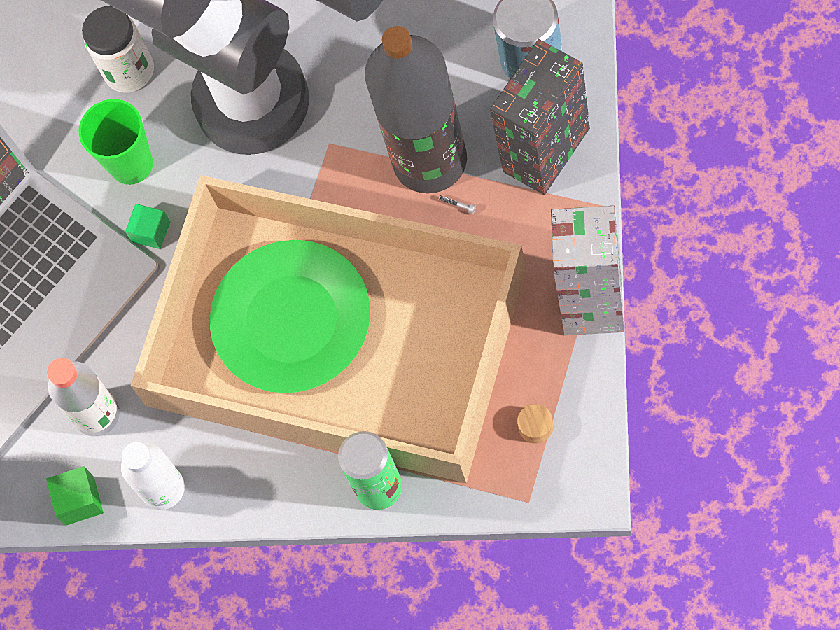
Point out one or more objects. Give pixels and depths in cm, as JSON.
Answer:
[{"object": "can", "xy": [370, 470], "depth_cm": 239.6}, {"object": "box", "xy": [541, 116], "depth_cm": 246.5}]

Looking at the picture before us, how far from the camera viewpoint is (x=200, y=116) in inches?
105.13

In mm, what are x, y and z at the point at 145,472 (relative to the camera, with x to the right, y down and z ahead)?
(-295, 170, 2449)

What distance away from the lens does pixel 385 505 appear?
8.216ft

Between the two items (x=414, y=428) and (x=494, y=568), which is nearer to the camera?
(x=414, y=428)

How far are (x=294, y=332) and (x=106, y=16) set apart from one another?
0.429 meters

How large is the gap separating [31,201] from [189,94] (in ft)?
0.745

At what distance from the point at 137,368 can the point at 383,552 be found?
1009 mm

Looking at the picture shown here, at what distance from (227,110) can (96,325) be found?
290 millimetres

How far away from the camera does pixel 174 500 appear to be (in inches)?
99.98

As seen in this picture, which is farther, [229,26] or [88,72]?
[88,72]

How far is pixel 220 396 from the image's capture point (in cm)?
258.3

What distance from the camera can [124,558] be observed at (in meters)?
3.500

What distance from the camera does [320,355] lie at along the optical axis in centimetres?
257.9

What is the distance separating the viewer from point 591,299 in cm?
245.3

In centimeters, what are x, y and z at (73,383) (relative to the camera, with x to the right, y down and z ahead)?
(-37.5, 7.5, 246.4)

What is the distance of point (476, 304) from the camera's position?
258.5 cm
